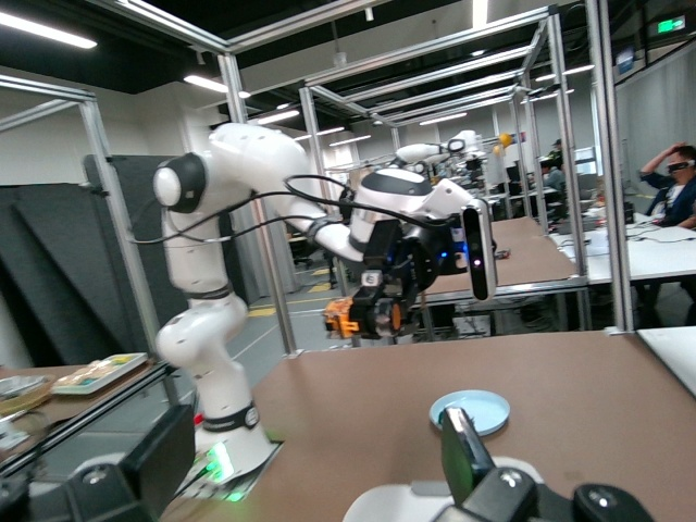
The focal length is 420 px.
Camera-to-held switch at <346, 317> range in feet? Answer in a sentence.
The z-distance from the camera to the held switch at <346, 317> is 1.6ft.
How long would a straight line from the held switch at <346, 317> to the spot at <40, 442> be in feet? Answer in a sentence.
As the crow flies, the held switch at <346, 317> to the spot at <40, 442> is 4.5ft.
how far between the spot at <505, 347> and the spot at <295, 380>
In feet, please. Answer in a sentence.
The Euclidean distance from the spot at <505, 347> to the spot at <295, 380> measures 2.3ft.
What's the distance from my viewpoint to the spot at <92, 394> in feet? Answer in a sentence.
The camera sees the spot at <92, 394> at a depth of 5.2ft.
